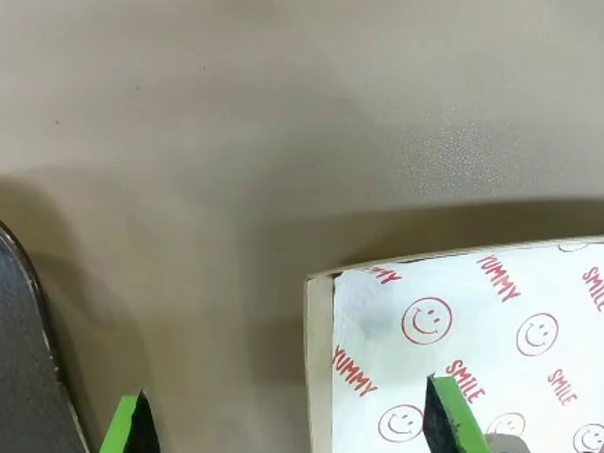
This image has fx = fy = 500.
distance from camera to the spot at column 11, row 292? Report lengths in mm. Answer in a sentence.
I'd say 164 mm.
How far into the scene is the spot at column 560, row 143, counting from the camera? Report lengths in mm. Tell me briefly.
Close to 163 mm.
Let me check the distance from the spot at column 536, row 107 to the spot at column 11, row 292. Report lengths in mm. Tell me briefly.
201 mm
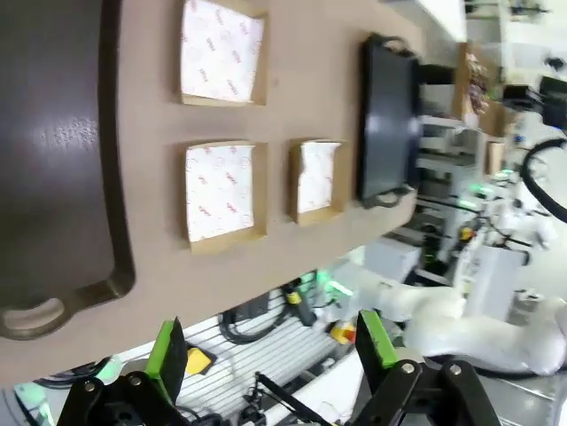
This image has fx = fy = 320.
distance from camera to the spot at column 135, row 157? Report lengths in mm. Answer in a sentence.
I'd say 358 mm.
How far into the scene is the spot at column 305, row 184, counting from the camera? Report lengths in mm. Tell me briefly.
Close to 573 mm.
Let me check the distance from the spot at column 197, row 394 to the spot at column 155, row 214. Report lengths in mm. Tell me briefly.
541 mm
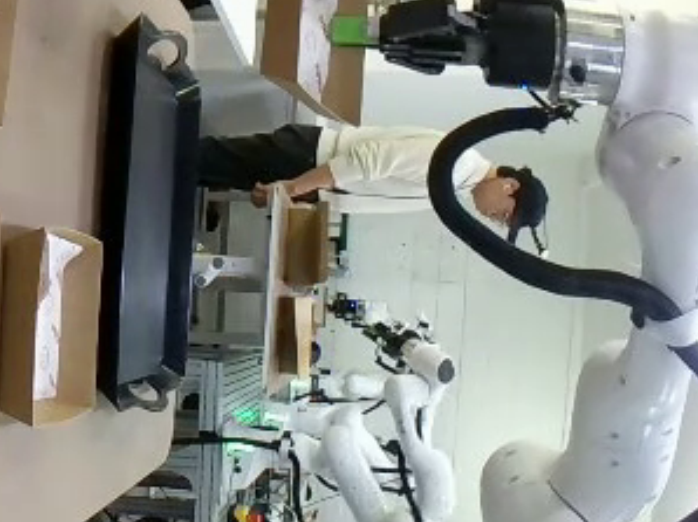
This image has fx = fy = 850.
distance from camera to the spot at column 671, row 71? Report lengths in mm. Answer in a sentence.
I'd say 641 mm.
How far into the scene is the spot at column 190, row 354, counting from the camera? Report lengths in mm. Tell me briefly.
Close to 2511 mm.
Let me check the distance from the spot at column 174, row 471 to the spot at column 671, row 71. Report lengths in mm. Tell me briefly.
2077 mm
